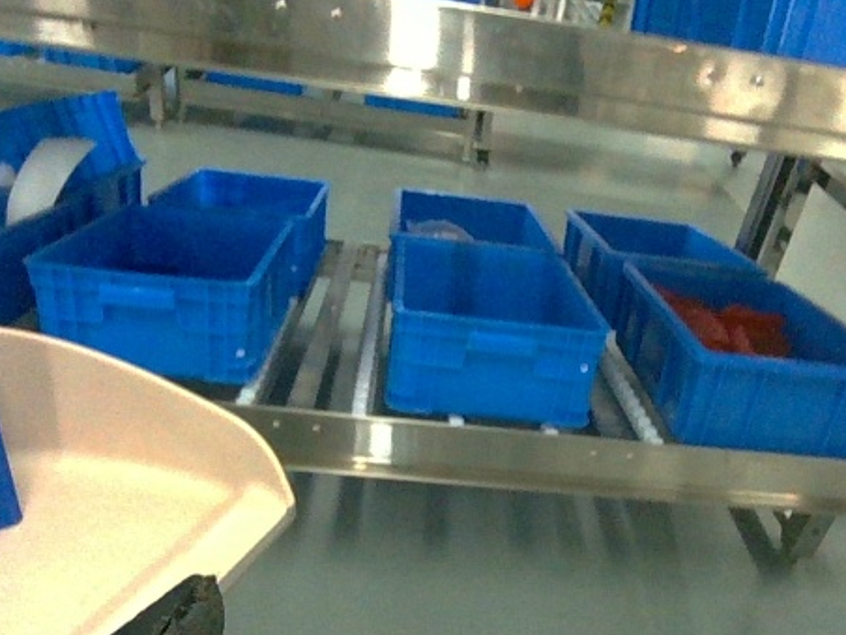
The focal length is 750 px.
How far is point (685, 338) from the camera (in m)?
1.180
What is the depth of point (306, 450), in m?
1.112
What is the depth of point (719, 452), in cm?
116.3
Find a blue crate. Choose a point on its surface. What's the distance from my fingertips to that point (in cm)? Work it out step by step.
Where the fingertips would meet: pixel (532, 558), depth ≈ 10.1 cm
Blue crate: pixel (498, 336), depth ≈ 109.3 cm
Forward = object depth - fingertip depth = 109.3 - 10.1 = 99.2 cm
Right of the fingertips ≈ 3.9 cm
Down from the fingertips ≈ -9.9 cm
Distance = √(forward² + right² + down²) = √(99.2² + 3.9² + (-9.9)²) = 99.8 cm
